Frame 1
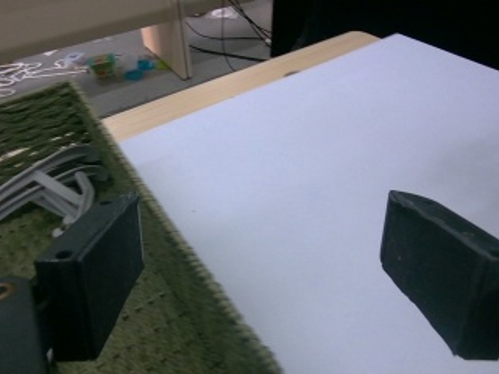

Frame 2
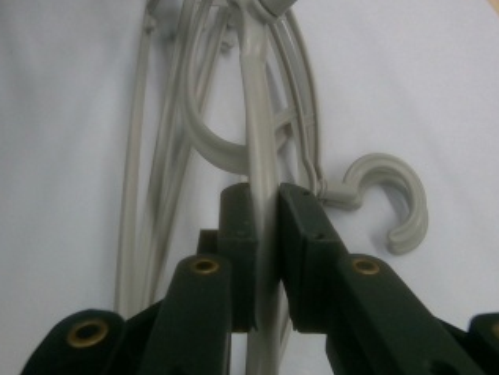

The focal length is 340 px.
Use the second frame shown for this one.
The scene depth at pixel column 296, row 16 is 31.1 cm.
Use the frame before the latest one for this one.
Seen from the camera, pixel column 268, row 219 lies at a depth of 35.5 cm.
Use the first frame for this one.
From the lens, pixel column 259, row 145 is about 44.1 cm away.
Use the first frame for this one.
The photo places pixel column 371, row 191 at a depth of 38.5 cm.
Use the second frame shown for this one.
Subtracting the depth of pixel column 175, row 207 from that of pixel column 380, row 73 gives 7.6 cm.
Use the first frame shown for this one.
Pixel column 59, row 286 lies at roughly 6.4 cm from the camera.
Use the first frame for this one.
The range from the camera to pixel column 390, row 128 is 46.7 cm.
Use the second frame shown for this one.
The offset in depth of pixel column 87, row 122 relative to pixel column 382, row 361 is 18.8 cm.
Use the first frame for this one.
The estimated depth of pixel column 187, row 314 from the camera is 26.7 cm.
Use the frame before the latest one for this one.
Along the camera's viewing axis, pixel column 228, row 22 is 239.6 cm out.
